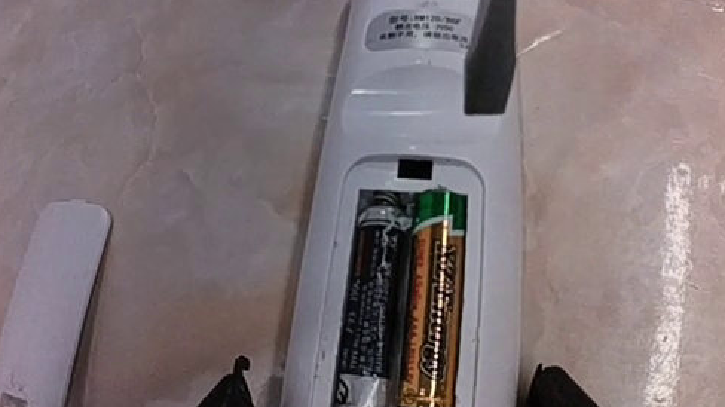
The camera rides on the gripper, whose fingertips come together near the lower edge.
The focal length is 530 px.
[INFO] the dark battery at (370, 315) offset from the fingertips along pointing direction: 0.5 cm.
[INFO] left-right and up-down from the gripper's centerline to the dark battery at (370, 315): Left by 0.4 cm / up by 1.8 cm.
